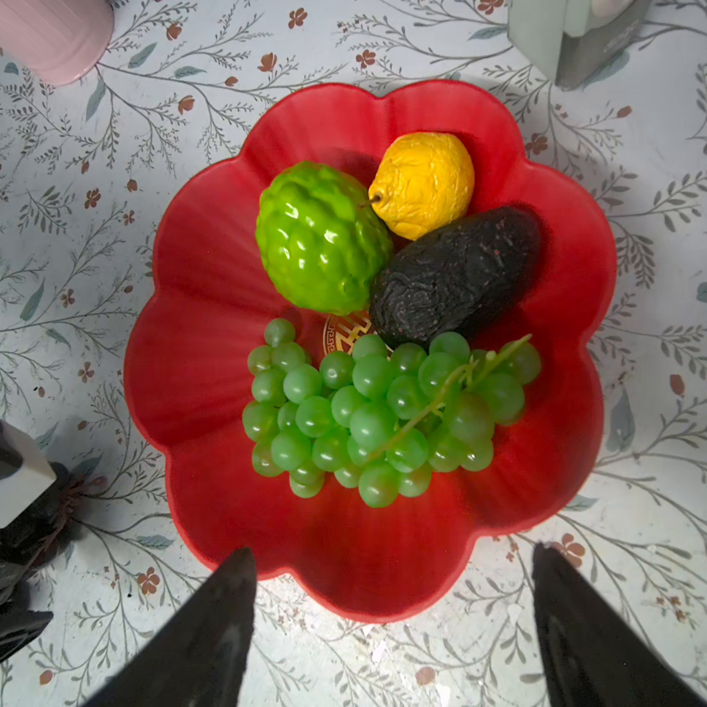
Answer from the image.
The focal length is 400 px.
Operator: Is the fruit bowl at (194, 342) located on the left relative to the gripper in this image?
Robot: yes
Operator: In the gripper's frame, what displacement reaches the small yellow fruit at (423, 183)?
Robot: right 1.6 cm, up 6.6 cm and forward 13.9 cm
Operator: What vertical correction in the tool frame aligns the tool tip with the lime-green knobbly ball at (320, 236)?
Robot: up 4.5 cm
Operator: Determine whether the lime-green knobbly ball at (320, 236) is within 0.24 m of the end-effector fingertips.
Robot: yes
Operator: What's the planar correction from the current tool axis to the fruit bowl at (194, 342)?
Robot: left 12.0 cm and down 2.0 cm
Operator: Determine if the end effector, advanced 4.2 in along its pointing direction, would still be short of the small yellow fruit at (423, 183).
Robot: yes
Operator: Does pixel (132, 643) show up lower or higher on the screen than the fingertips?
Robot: lower
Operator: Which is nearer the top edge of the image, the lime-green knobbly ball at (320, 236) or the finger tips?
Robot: the lime-green knobbly ball at (320, 236)
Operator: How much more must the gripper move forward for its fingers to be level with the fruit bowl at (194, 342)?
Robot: 15.6 cm
